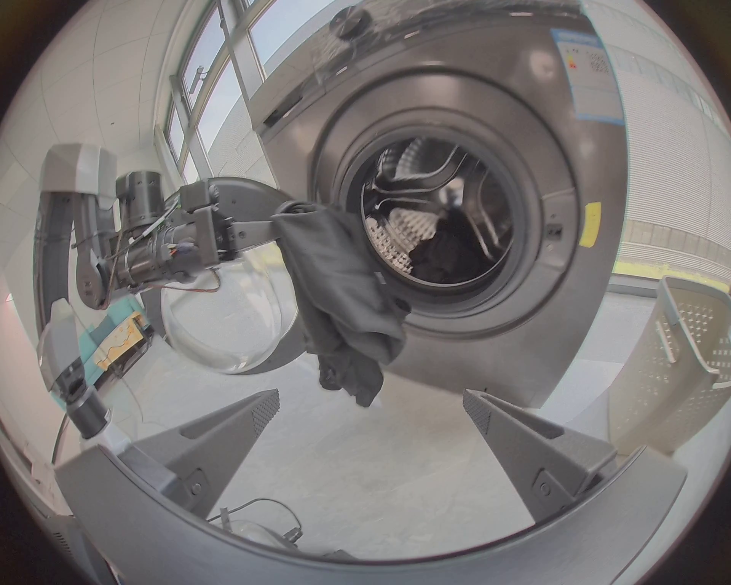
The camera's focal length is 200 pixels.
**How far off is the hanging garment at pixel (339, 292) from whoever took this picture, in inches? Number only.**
6.6

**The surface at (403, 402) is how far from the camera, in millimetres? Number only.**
528

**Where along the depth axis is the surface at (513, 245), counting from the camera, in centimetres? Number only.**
22.3

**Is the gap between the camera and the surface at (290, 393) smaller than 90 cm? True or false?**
True.

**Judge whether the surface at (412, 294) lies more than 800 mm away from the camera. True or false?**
False.

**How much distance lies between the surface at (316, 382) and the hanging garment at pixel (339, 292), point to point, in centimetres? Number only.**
62.7

